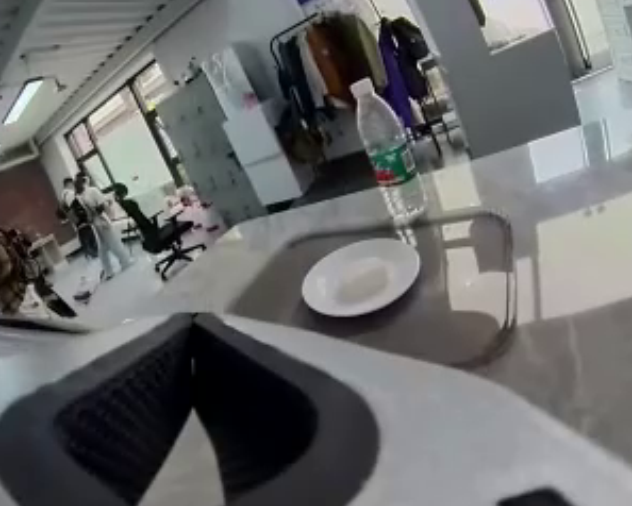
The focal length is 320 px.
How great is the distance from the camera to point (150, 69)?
346.8 cm

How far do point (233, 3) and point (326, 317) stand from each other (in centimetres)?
354.9

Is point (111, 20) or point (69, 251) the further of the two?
point (69, 251)

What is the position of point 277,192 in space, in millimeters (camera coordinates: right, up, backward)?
(-368, 602, -3236)

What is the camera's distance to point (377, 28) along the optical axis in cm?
239.0

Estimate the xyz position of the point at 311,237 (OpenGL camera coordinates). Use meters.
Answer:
(-0.007, 0.029, -0.621)

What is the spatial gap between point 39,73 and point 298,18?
10.259 feet

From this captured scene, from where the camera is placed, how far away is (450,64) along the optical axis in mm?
1501

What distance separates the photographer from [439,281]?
0.401 meters

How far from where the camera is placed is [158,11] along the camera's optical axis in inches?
106.82

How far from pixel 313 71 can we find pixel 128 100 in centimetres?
311.2

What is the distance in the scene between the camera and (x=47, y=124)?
3.402 metres

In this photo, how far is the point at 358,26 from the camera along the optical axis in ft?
7.529

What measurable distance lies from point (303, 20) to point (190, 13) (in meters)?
1.414

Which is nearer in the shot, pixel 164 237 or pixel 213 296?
pixel 213 296

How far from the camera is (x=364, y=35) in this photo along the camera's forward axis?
2333 millimetres

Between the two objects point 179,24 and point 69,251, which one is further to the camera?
point 69,251

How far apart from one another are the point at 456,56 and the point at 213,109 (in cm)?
238.3

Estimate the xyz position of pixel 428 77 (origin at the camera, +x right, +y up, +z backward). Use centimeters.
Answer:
(107.0, 142.5, -261.6)

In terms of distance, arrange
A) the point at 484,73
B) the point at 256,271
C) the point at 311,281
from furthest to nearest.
the point at 484,73 > the point at 256,271 > the point at 311,281

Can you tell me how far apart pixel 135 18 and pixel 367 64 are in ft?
8.932

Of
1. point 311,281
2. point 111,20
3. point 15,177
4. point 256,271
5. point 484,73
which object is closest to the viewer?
point 311,281

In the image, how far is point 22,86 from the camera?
75.53 inches
